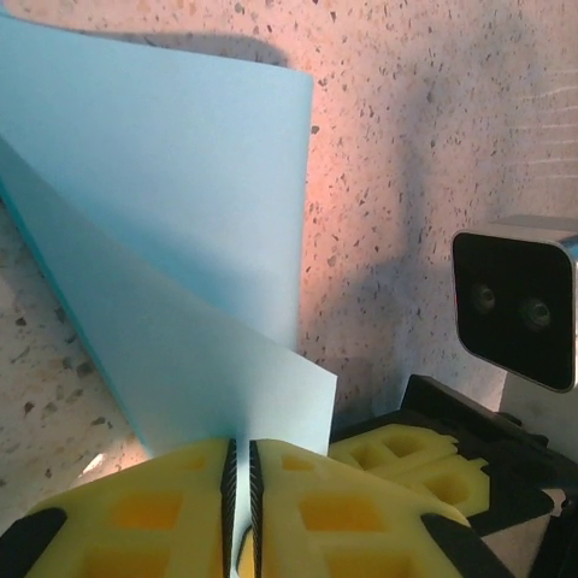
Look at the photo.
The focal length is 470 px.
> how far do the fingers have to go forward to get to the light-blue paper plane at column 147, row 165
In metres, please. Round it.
Approx. 0.02m
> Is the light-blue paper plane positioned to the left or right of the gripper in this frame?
Left
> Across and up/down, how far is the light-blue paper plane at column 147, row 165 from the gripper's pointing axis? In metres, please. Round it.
Left: 0.02m and up: 0.05m
